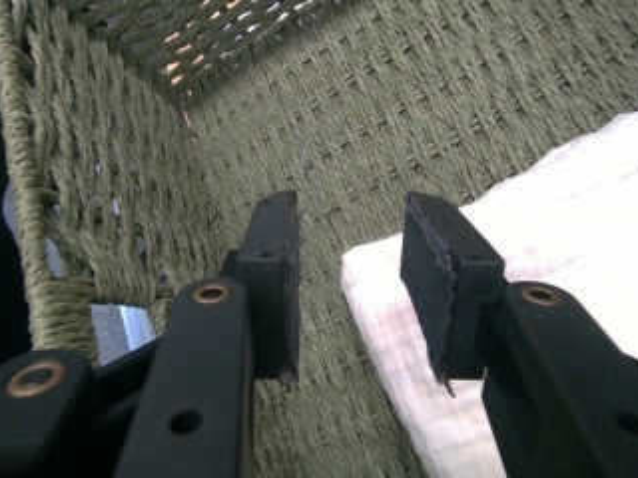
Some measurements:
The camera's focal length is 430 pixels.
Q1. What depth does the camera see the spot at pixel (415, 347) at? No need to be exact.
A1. Looks like 0.16 metres.

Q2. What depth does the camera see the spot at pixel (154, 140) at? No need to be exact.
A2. Looks like 0.21 metres.

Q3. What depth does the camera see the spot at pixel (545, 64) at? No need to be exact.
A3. Looks like 0.19 metres.

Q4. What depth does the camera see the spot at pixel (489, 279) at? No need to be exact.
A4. Looks like 0.08 metres.

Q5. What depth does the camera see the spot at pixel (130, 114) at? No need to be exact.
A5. Looks like 0.20 metres.

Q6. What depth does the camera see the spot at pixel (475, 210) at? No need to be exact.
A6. Looks like 0.16 metres.

